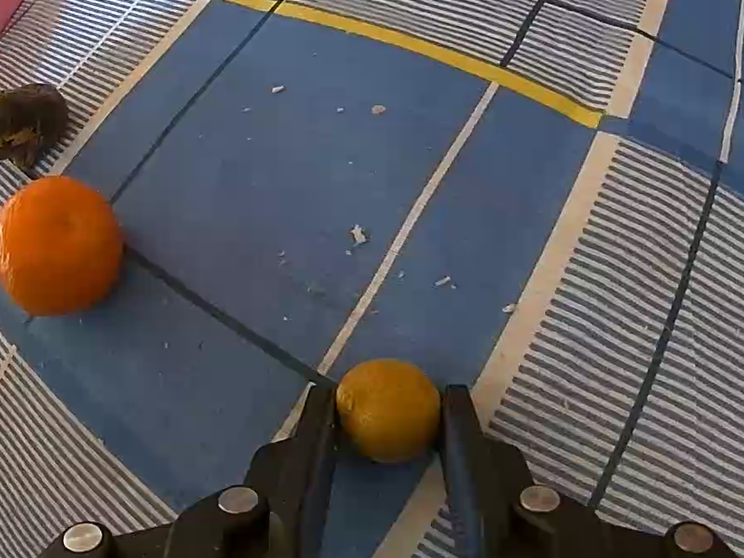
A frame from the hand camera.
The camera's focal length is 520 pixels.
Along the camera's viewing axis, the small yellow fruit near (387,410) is 4.2 in out.
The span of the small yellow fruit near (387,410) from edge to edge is 0.9 in.
